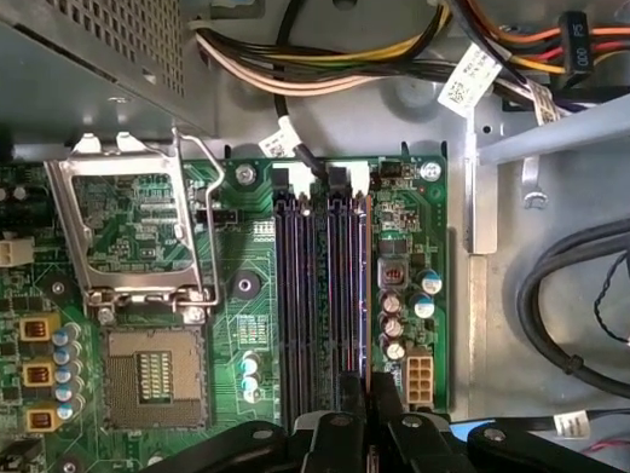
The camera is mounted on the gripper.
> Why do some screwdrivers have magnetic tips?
A magnetic tip holds steel screws in place so they are less likely to drop.
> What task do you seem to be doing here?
Inserting or removing a memory module
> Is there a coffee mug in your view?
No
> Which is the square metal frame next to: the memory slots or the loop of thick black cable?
The memory slots
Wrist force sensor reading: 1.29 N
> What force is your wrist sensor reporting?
Your wrist sensor is reporting 1.29 N.
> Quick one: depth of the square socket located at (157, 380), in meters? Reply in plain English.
0.194 m from the camera.
